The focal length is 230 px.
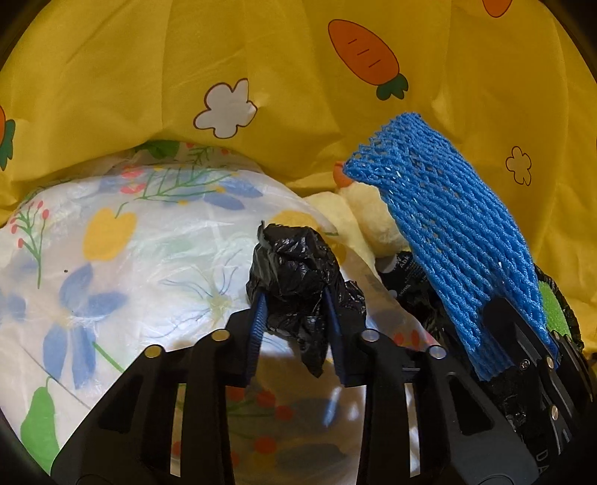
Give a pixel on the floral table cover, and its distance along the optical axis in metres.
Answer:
(130, 261), 0.141 metres

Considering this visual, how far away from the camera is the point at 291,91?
0.243m

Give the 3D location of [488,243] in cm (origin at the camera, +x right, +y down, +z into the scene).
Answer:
(9.6, 0.3, 8.3)

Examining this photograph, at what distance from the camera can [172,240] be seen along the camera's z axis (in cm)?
16.3

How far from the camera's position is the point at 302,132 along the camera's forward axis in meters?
0.297

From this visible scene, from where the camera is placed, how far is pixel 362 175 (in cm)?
13.6

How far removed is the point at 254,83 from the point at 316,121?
147 mm

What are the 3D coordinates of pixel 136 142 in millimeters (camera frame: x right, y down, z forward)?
(-162, -97, 175)

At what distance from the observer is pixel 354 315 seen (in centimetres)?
9.0

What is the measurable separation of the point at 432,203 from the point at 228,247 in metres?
0.145

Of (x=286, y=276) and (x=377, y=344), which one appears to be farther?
(x=286, y=276)

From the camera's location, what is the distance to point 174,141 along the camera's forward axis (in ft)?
0.736

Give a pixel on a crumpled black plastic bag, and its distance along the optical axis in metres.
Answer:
[296,276], 0.101 metres

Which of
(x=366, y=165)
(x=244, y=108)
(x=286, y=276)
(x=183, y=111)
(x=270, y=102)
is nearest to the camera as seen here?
(x=286, y=276)

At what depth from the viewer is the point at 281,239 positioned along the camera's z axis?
0.340 ft

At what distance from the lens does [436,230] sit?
0.106 metres

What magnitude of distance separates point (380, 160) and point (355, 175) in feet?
0.064

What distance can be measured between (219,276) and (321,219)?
12.5 cm

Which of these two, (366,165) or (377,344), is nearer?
(377,344)
